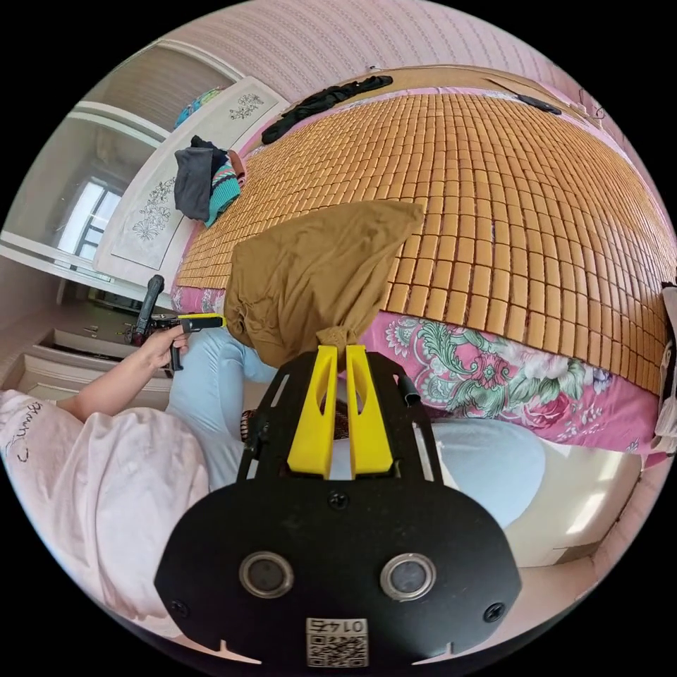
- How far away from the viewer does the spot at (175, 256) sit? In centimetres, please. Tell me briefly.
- I'd say 98.0 cm.
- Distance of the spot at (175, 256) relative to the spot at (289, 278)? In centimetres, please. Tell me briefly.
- approx 125.4 cm
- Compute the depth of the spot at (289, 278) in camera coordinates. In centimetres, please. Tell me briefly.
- It's about 39.4 cm away.
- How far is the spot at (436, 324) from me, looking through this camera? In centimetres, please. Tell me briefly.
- 26.2 cm or so.
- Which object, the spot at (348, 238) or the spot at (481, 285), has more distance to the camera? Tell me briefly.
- The spot at (348, 238) is the more distant one.
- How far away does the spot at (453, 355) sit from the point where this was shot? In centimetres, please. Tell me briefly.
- Approximately 24.5 cm.
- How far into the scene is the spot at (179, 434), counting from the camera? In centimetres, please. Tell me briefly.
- The spot at (179, 434) sits about 29.1 cm away.
